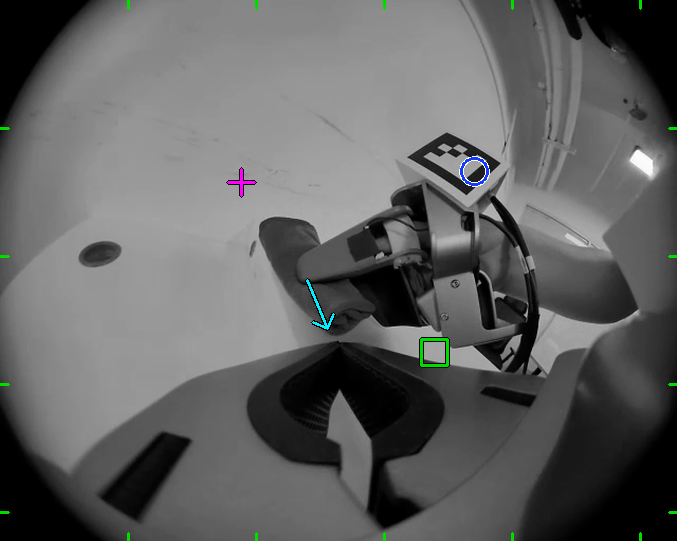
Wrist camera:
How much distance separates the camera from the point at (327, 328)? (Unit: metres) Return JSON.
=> {"estimate_m": 0.132}
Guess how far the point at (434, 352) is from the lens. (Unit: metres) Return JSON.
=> {"estimate_m": 0.289}
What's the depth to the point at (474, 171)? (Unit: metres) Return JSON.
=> {"estimate_m": 0.097}
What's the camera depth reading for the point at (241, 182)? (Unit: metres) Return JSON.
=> {"estimate_m": 0.249}
